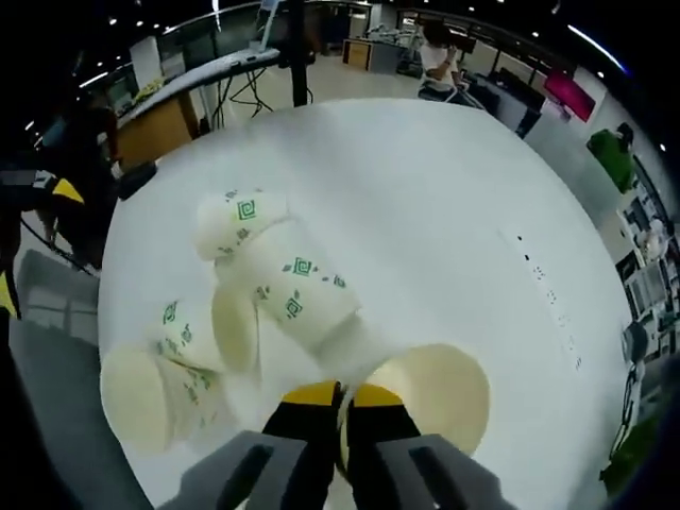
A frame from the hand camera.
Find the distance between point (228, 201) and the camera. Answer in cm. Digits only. 17.1
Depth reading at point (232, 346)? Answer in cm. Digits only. 14.0
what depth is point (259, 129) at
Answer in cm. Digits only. 34.7
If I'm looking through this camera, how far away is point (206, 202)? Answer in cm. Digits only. 16.5
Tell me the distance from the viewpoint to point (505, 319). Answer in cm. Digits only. 20.6
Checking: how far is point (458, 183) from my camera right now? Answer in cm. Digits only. 30.5
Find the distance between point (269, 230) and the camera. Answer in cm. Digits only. 15.5
